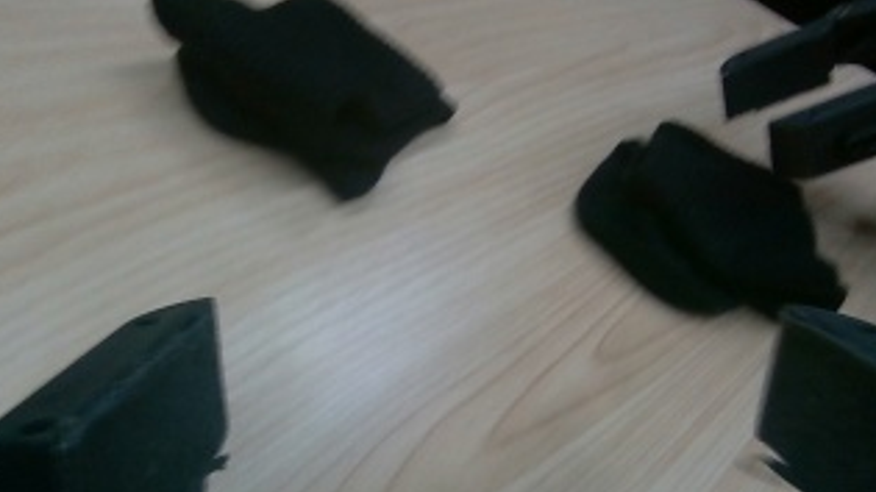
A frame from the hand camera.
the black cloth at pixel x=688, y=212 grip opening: 100 millimeters
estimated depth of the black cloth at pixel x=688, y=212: 210 millimeters
